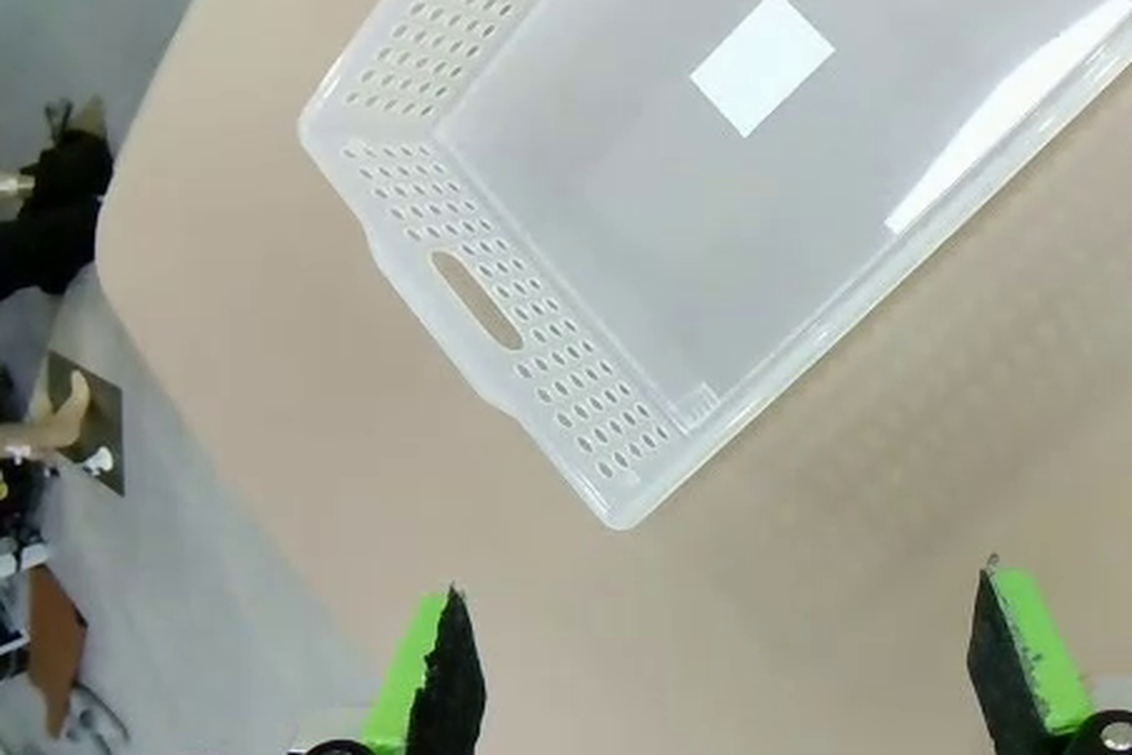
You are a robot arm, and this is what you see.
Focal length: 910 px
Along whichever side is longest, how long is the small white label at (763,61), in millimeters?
51
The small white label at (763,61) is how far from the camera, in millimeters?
346
